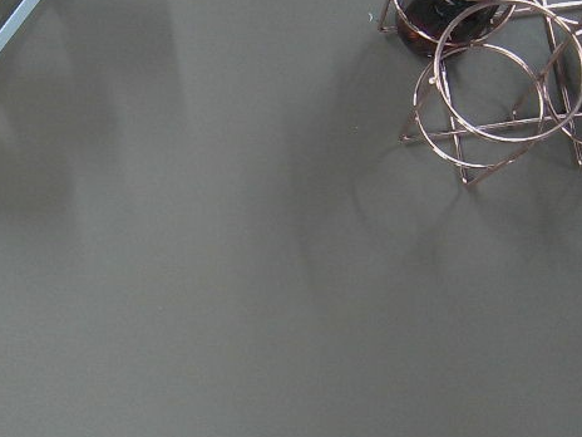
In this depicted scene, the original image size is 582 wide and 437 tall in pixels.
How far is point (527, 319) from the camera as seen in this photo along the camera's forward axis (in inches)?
16.94

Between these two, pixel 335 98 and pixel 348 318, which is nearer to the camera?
pixel 348 318

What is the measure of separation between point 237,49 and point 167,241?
0.161m

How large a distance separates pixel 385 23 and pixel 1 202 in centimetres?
33.0

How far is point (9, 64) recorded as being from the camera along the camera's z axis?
1.521ft

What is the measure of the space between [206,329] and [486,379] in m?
0.207

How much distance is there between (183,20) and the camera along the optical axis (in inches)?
18.50

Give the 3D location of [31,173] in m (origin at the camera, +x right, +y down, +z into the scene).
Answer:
(-0.201, -0.035, 0.448)

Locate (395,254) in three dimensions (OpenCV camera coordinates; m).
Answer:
(0.078, 0.027, 0.438)

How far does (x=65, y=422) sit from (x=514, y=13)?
18.23 inches

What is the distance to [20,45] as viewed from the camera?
466 mm

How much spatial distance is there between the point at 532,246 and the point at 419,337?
0.354ft

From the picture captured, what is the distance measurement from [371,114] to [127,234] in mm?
209

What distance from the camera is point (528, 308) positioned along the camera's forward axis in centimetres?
43.2

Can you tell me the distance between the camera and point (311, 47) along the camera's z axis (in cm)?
46.7

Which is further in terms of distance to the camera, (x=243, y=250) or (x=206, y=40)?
(x=206, y=40)

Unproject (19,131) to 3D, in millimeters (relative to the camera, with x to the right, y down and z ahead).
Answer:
(-213, -69, 454)

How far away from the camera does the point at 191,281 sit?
43.4cm

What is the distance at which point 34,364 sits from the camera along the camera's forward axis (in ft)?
1.388

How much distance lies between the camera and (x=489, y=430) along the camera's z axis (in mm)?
416
